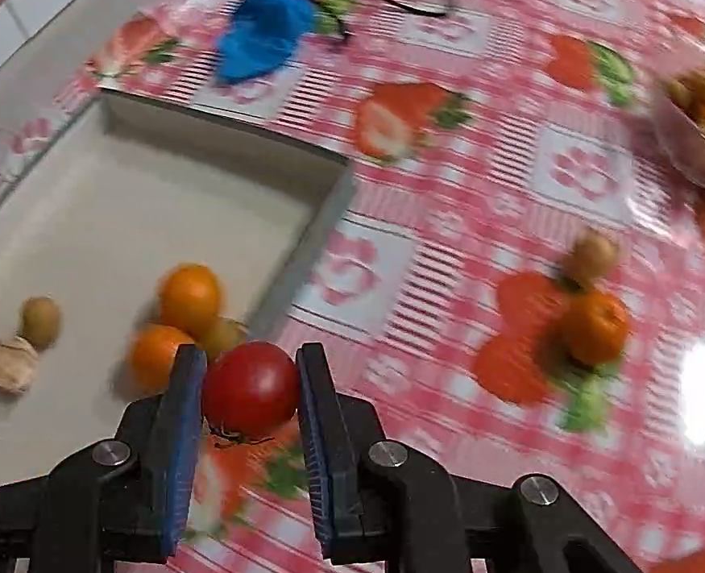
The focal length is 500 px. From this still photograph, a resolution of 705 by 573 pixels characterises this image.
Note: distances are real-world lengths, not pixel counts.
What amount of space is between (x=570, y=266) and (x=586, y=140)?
0.11m

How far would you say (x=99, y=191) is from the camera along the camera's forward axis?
1.000 ft

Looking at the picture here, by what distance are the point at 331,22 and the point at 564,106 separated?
0.679 ft

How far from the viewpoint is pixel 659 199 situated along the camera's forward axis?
0.931 ft

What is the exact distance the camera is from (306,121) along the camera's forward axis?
0.33 m

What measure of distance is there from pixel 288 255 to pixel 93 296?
0.12 metres

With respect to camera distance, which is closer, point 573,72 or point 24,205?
point 24,205

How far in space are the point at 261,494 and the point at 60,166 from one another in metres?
0.26

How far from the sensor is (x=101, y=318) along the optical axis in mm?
259

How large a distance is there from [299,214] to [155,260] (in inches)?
3.54

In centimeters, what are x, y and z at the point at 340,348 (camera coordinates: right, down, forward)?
(-0.6, 3.1, 25.1)

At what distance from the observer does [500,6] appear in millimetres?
387

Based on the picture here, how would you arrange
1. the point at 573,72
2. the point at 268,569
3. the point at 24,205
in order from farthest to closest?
the point at 573,72 → the point at 24,205 → the point at 268,569

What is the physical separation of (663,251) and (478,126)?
148 mm

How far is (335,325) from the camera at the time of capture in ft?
0.84

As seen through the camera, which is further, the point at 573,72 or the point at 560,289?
the point at 573,72

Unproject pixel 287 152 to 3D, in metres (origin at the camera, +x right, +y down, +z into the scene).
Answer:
(-0.037, -0.078, 0.283)

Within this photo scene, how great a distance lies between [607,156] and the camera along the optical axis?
30.2 centimetres

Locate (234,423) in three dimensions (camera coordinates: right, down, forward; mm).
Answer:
(-24, 29, 99)

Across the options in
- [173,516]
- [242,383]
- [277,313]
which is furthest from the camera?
[277,313]

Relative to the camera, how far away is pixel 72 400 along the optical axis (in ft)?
0.77

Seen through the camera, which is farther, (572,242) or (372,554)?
(572,242)

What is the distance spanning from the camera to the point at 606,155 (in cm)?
30.2
